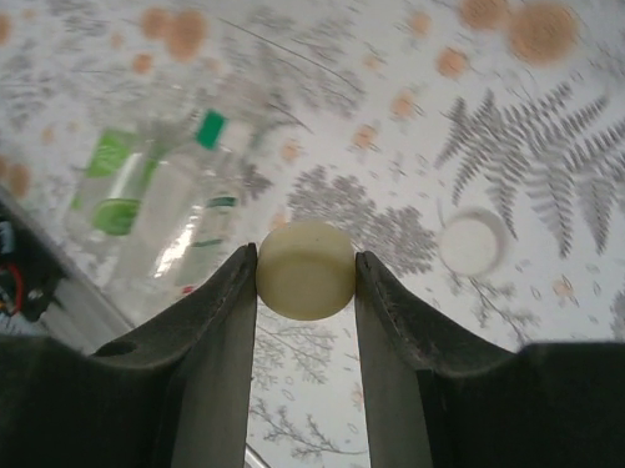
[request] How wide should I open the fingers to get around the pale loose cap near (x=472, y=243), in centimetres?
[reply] 4 centimetres
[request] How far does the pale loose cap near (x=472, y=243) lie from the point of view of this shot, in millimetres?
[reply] 322 millimetres
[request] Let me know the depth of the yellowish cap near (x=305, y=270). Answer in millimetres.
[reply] 140 millimetres
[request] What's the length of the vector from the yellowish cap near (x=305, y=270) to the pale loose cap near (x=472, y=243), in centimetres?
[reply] 21 centimetres
